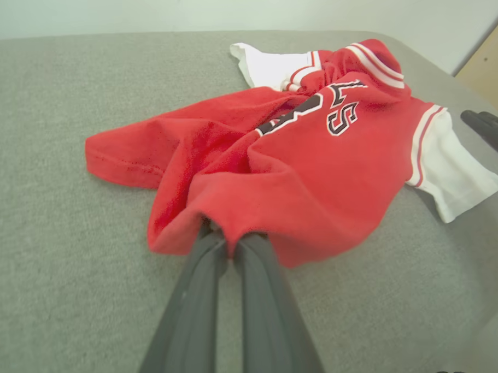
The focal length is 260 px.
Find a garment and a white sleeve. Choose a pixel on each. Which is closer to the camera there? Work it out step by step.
Garment: pixel (301, 141), depth ≈ 22.7 cm
White sleeve: pixel (449, 175), depth ≈ 27.3 cm
Depths: 22.7 < 27.3
Answer: garment
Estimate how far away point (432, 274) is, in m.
0.219
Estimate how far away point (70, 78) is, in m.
0.261
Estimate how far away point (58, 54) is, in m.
0.288
